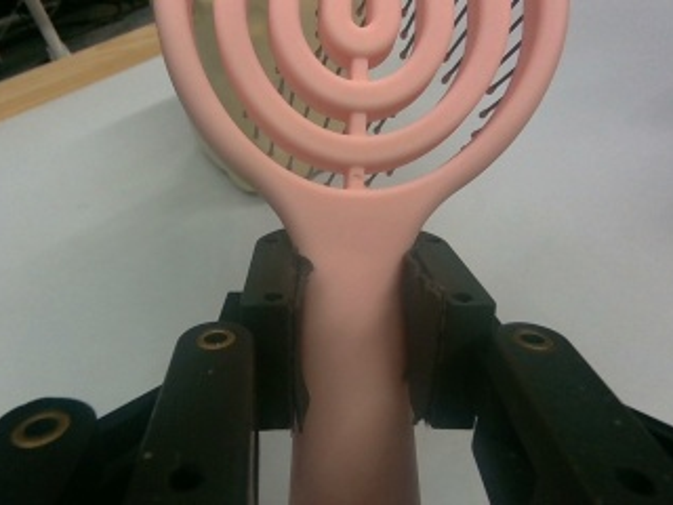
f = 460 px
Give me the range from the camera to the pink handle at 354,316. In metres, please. Somewhere near 0.076 m.
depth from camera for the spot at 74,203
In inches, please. Maybe 10.1 in.
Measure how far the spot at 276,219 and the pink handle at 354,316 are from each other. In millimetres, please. approx 175 mm
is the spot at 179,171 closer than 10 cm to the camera no
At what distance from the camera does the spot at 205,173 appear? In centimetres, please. Estimated at 26.8 cm.
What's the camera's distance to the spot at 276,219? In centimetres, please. Roughly 24.5 cm.
